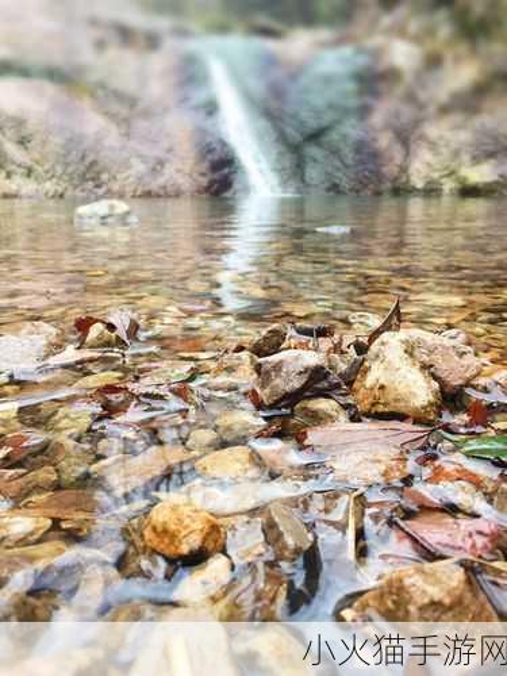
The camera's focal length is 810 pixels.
Operator: The leaf floating on water at x=367, y=436, length end to end? Reply in plain English.
Robot: The longest side of the leaf floating on water at x=367, y=436 is approximately 10.6 cm.
Operator: Planning a pinch grasp on the large white rock at x=413, y=373: how wide is it? Reply in plain English.
Robot: The real width of the large white rock at x=413, y=373 is roughly 11.3 cm.
Operator: Q: distance between the leaf floating on water at x=367, y=436 and the brown rock at x=423, y=596? Reply in plain English.
Robot: The estimated distance from the brown rock at x=423, y=596 to the leaf floating on water at x=367, y=436 is 19.8 cm.
Operator: How far is the brown rock at x=423, y=596 from where the picture was taken? Reply in plain English.
Robot: The camera is separated from the brown rock at x=423, y=596 by 48.6 cm.
